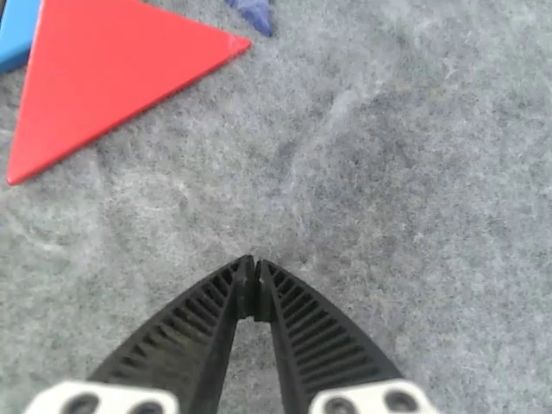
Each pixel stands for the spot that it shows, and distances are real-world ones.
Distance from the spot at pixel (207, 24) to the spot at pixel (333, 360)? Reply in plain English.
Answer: Around 12.8 cm.
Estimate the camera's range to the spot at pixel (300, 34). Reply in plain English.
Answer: It's 15.6 cm away.
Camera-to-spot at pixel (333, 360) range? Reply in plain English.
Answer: Close to 8.7 cm.
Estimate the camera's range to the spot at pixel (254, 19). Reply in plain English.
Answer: It's 15.3 cm away.
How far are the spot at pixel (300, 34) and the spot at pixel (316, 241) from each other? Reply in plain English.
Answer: My estimate is 8.3 cm.
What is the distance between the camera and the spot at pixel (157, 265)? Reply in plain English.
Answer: Its depth is about 13.6 cm.
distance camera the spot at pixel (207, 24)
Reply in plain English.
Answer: 15.0 cm from the camera.
